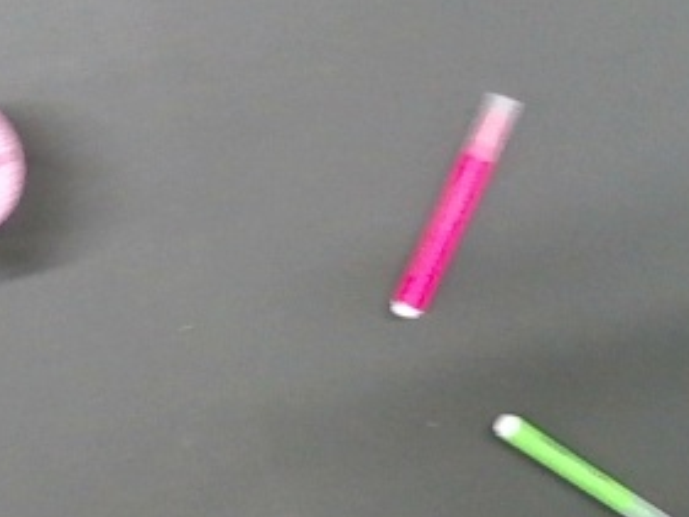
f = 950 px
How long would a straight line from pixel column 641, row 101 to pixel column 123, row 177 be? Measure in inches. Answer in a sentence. The distance separating pixel column 641, row 101 and pixel column 123, row 177 is roughly 11.4 in.
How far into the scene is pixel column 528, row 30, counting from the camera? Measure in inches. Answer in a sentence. The camera is separated from pixel column 528, row 30 by 21.0 in.
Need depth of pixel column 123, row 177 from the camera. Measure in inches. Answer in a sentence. Seen from the camera, pixel column 123, row 177 lies at a depth of 20.6 in.
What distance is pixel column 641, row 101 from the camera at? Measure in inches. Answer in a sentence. Pixel column 641, row 101 lies at roughly 21.6 in from the camera.
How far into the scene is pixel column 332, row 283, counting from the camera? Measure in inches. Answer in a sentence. The camera sees pixel column 332, row 283 at a depth of 21.6 in.
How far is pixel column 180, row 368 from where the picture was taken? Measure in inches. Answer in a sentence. Pixel column 180, row 368 appears at a camera distance of 21.6 in.
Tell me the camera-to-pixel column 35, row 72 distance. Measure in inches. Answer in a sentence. In this image, the depth of pixel column 35, row 72 is roughly 20.0 in.
